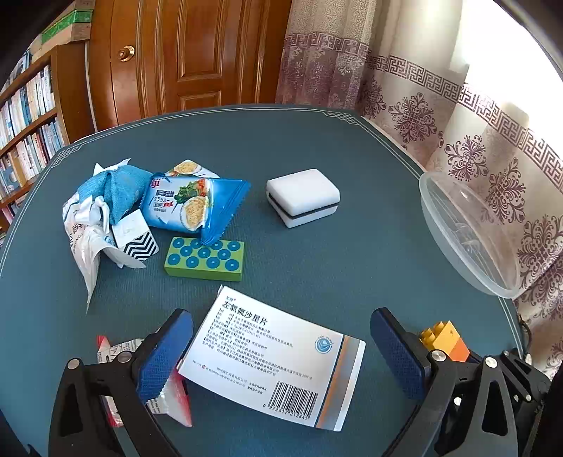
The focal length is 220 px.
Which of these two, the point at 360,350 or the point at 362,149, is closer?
the point at 360,350

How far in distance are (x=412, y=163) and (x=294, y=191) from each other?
311mm

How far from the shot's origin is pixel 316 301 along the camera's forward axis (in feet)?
0.53

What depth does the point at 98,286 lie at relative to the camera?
0.14m

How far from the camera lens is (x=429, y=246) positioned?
0.22 m

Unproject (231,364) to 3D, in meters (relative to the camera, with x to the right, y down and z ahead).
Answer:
(-0.029, 0.067, 0.108)

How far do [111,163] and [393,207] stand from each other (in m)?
0.41

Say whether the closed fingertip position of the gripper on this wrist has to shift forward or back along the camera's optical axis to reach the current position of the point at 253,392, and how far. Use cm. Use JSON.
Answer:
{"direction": "back", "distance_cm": 3.0}

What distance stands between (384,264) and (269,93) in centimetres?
93.2

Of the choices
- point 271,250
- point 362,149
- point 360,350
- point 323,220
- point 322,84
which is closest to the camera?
point 360,350

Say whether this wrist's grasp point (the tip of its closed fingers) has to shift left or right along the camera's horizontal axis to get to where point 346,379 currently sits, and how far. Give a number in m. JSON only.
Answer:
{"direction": "right", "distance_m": 0.038}

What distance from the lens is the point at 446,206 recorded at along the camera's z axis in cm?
27.7

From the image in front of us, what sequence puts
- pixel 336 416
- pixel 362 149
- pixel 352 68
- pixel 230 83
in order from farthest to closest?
pixel 230 83 > pixel 352 68 > pixel 362 149 > pixel 336 416

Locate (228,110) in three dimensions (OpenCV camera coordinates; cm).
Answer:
(-11.3, -28.2, 37.1)

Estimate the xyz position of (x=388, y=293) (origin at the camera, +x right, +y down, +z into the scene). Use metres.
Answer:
(0.093, 0.041, 0.173)

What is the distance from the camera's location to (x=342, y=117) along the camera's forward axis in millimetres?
428

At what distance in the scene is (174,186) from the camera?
16.2 cm

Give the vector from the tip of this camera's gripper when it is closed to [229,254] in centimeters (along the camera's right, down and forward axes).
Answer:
(-4.0, -2.9, 2.8)

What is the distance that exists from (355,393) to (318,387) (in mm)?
39

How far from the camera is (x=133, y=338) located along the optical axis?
0.12 metres

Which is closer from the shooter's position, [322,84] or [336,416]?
[336,416]

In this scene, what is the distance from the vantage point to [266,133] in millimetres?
317

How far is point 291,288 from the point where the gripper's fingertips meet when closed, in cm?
3.6

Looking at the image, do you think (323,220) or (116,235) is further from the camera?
(323,220)

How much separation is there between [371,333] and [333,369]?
0.110ft

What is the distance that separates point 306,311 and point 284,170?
6.93 inches

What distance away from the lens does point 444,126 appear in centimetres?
34.1
